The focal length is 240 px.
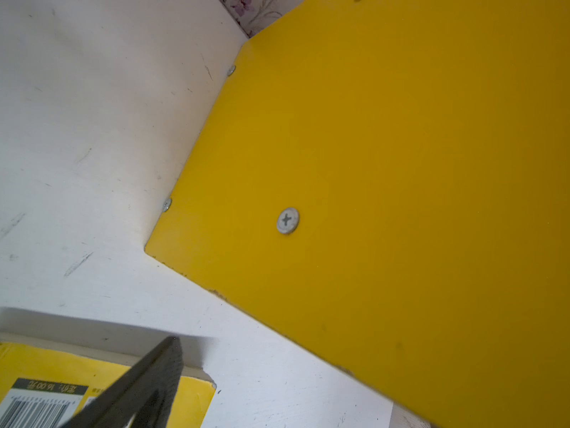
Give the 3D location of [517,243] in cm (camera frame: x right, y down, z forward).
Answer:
(5.1, 0.6, 4.9)

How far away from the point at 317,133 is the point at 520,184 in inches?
2.90

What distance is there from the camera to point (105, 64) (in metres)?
0.168

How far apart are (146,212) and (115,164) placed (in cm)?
3.6

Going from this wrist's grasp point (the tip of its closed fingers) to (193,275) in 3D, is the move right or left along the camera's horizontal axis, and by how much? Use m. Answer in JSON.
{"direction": "left", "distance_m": 0.053}

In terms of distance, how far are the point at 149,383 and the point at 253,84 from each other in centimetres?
17.3

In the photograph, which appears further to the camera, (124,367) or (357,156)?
(124,367)

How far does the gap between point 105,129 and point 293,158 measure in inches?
5.51

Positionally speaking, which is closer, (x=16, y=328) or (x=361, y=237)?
(x=361, y=237)

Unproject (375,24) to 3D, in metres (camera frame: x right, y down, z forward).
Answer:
(0.043, -0.084, 0.110)

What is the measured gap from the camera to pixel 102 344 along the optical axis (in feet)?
0.579

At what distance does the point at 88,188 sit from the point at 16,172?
3.2 cm

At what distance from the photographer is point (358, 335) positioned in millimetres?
64

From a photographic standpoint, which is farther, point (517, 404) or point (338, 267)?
point (338, 267)

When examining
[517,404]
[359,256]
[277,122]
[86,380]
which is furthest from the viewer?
[86,380]

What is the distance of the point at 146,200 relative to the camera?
0.620 ft

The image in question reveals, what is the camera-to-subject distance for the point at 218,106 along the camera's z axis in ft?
0.688

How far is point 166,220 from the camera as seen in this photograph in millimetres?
183

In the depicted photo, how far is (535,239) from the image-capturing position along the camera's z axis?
0.047 meters

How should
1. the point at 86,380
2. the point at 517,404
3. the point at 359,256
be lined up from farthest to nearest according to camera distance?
the point at 86,380, the point at 359,256, the point at 517,404

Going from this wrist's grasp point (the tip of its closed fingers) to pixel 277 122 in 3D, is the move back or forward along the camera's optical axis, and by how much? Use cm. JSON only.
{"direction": "forward", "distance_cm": 4.0}

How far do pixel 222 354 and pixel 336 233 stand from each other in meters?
0.217

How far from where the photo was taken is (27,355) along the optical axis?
5.56 inches

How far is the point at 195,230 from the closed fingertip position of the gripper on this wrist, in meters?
0.090

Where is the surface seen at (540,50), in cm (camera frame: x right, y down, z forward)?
(6.8, -4.0, 5.8)

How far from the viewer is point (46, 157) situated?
0.152 metres

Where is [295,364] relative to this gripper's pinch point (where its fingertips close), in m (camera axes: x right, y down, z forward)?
(0.010, 0.137, 0.226)
